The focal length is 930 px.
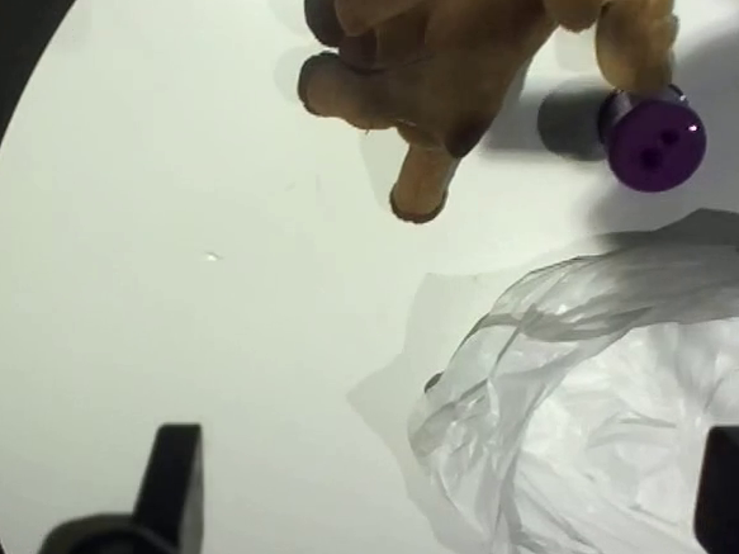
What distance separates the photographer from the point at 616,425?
1.881 feet

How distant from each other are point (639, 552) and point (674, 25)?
0.332m

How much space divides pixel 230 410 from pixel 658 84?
1.115ft

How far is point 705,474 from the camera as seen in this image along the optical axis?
6.48 inches

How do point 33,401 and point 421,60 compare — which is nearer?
point 421,60

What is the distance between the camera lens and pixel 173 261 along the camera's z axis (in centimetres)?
59.0

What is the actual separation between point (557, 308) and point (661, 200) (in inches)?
3.23

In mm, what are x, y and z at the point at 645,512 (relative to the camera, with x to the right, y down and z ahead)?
(175, 151, 606)

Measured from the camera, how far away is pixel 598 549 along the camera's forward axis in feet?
2.014

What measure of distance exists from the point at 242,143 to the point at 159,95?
2.24 inches

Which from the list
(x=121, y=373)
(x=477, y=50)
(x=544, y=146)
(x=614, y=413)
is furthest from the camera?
(x=121, y=373)

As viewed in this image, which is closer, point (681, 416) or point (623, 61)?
point (623, 61)

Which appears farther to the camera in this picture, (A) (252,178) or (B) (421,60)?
(A) (252,178)

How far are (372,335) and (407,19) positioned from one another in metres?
0.205

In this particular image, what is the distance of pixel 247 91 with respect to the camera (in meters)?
0.542

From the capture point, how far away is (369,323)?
59.1 centimetres

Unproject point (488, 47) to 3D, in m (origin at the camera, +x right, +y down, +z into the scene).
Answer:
(0.054, -0.106, 0.445)

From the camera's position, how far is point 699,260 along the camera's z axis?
0.528m

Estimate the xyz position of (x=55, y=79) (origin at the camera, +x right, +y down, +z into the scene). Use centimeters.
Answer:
(-19.0, -11.9, 55.2)

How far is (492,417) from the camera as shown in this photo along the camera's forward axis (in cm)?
54.0

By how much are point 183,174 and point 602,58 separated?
0.248 metres

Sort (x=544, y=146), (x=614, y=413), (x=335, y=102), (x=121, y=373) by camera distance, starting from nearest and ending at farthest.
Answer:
(x=335, y=102)
(x=544, y=146)
(x=614, y=413)
(x=121, y=373)

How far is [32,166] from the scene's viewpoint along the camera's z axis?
0.576 metres
